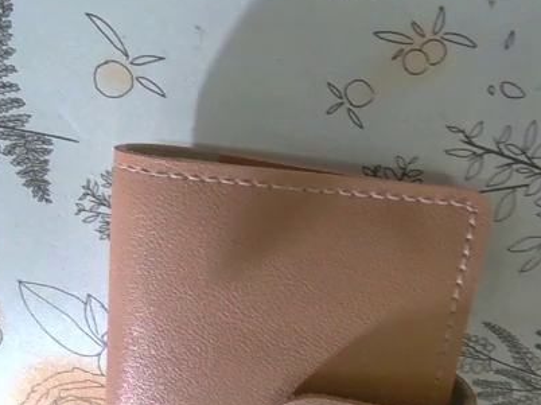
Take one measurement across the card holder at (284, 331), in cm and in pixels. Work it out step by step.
Real size ≈ 7.1 cm
Opposite edges: (108, 356), (455, 369)
Size in pixels = √((455 − 108)² + (369 − 356)²) = 347 px
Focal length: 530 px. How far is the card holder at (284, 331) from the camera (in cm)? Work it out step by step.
Distance = focal length × real size / size in pixels = 530 × 7.1 / 347 = 10.8 cm
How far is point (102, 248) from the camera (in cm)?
12.3
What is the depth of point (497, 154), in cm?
11.0
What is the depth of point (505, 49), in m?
0.104
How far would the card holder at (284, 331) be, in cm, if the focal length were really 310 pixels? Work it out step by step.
Distance = focal length × real size / size in pixels = 310 × 7.1 / 347 = 6.3 cm
